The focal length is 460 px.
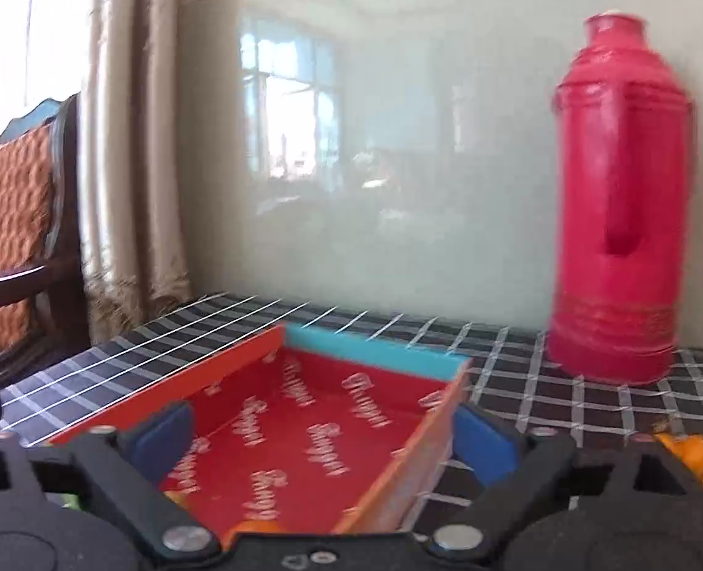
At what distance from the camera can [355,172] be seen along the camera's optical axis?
0.61 meters

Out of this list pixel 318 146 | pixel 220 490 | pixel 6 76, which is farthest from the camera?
pixel 6 76

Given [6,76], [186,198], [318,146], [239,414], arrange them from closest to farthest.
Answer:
[239,414] < [318,146] < [186,198] < [6,76]

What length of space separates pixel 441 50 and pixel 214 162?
394 millimetres

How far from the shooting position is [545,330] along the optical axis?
1.703 ft

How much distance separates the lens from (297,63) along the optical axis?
0.61 metres

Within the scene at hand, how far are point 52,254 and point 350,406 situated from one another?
0.65 m

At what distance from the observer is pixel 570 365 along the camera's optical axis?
41.0cm

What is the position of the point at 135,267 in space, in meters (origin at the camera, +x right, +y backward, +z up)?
(-0.333, -0.657, 0.029)

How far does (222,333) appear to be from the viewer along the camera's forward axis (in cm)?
53.0

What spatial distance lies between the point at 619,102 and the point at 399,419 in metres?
0.31

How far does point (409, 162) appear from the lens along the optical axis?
1.876ft

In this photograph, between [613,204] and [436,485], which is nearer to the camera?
[436,485]

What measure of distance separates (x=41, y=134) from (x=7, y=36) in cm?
94.6

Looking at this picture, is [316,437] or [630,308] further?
[630,308]

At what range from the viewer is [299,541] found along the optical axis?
0.183 ft

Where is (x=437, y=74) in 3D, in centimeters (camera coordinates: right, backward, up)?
(11.1, -53.1, 26.6)

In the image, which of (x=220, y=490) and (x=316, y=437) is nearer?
(x=220, y=490)

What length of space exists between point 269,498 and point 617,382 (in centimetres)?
32.8

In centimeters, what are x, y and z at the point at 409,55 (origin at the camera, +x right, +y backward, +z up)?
(7.8, -53.9, 29.7)

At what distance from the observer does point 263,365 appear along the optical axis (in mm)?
369

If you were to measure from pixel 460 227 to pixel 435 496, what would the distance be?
14.71 inches

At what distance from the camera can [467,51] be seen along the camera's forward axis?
1.664ft
